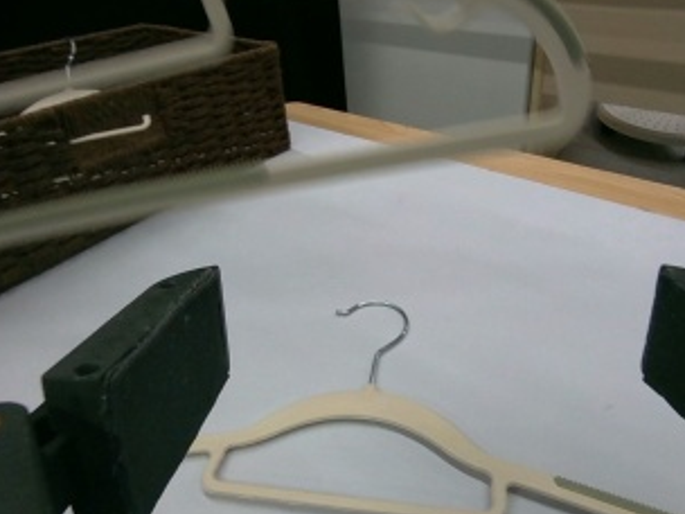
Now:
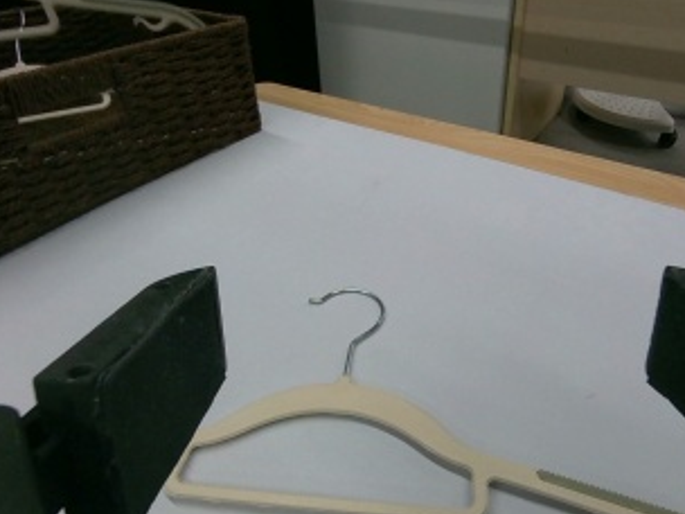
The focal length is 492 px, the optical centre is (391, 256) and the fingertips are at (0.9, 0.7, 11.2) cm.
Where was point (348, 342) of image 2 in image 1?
[373, 352]
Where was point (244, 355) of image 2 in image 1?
[274, 363]
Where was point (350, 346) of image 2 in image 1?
[375, 355]
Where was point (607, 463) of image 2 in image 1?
[622, 472]
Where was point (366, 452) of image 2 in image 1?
[389, 456]
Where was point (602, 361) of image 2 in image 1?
[619, 374]
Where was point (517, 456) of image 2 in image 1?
[535, 463]
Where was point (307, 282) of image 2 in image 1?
[334, 296]
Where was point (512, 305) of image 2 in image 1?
[532, 319]
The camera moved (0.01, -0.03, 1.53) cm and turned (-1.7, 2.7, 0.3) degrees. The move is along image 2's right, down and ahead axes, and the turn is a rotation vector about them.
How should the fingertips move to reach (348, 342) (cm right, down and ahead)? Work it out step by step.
Match in image 1: (373, 352)
Lens distortion: small
Corrected for the turn = (373, 352) rotated by (1.7, -2.7, -0.3) degrees = (350, 337)
Disparity in y = 337 - 342 = -5 px, too small to triangulate
Depth: about 30.2 cm
Right of the camera = (x - centre x) * depth / focal length = (348 - 391) * 30.2 / 492 = -2.6 cm
Down from the camera = (y - centre y) * depth / focal length = (342 - 256) * 30.2 / 492 = 5.3 cm
From the fingertips = (right, down, depth) - fingertips = (-2.6, 5.3, 30.2) - (0.9, 0.7, 11.2) = (-3.5, 4.6, 19.0) cm
Would the fingertips close on that exact spot? no
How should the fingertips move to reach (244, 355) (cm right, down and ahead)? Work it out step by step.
Match in image 1: (274, 363)
Lens distortion: small
Corrected for the turn = (274, 363) rotated by (1.7, -2.7, -0.3) degrees = (251, 350)
Disparity in x = 251 - 244 = 7 px, too small to triangulate
Depth: about 29.8 cm
Right of the camera = (x - centre x) * depth / focal length = (244 - 391) * 29.8 / 492 = -8.9 cm
Down from the camera = (y - centre y) * depth / focal length = (355 - 256) * 29.8 / 492 = 6.0 cm
From the fingertips = (right, down, depth) - fingertips = (-8.9, 6.0, 29.8) - (0.9, 0.7, 11.2) = (-9.8, 5.3, 18.6) cm
Would the fingertips close on that exact spot? no
